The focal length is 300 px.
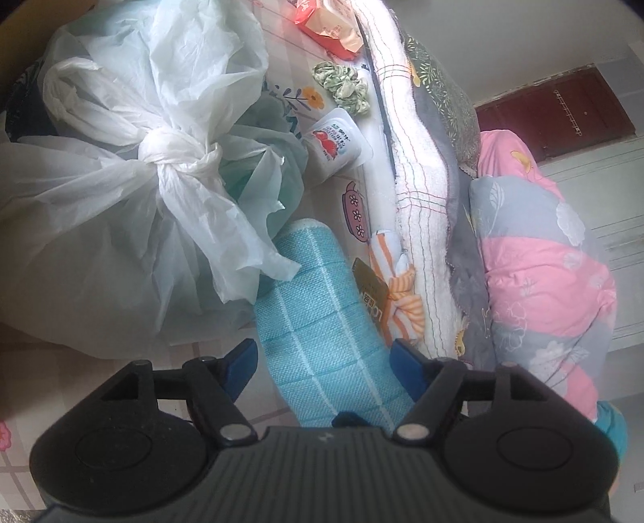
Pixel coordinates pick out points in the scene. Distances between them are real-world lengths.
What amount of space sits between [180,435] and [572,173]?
2866 mm

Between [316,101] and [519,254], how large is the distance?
0.46 m

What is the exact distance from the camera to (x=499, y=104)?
7.062ft

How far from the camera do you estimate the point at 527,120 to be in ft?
6.47

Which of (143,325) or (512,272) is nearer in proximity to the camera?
(143,325)

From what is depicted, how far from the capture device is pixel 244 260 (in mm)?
127

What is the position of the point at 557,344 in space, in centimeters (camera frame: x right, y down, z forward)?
(44.6, 13.1, 43.8)

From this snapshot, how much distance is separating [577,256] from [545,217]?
0.360 ft

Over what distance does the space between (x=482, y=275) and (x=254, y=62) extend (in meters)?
0.56

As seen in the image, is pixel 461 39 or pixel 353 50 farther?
pixel 461 39

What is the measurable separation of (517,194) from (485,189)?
80 millimetres

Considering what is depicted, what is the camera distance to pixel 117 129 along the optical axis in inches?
3.40

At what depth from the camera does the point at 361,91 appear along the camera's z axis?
34.5 centimetres

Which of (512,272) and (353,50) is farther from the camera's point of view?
(512,272)

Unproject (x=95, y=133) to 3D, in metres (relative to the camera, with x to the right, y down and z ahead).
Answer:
(-0.091, -0.057, 0.083)

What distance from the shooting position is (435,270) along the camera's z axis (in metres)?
0.35

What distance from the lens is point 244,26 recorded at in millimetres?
127

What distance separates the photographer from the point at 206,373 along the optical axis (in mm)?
86

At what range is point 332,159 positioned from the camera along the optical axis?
24.5cm

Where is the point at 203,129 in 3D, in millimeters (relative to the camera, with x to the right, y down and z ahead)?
(-46, -56, 98)

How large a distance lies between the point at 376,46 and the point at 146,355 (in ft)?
1.72

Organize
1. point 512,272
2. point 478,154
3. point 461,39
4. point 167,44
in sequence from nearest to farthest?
point 167,44 < point 512,272 < point 478,154 < point 461,39

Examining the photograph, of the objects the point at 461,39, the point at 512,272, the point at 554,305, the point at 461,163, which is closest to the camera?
the point at 554,305
